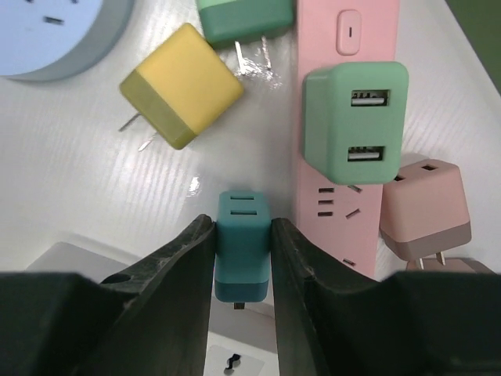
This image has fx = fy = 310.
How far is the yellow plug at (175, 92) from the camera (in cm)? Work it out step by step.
Physical span ≈ 4.3 cm
Edge pixels: (147, 119), (217, 55)
Apparent span = √((217 - 147)² + (119 - 55)²) = 95 px
Distance = focal length · physical span / apparent span = 310 · 4.3 / 95 = 14.0 cm
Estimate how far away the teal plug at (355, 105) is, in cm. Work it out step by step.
Physical span ≈ 3.9 cm
Edge pixels: (355, 62), (355, 183)
Apparent span = 183 - 62 = 121 px
Distance = focal length · physical span / apparent span = 310 · 3.9 / 121 = 10.0 cm
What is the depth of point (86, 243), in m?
0.19
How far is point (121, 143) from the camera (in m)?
0.17
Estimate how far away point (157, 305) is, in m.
0.06
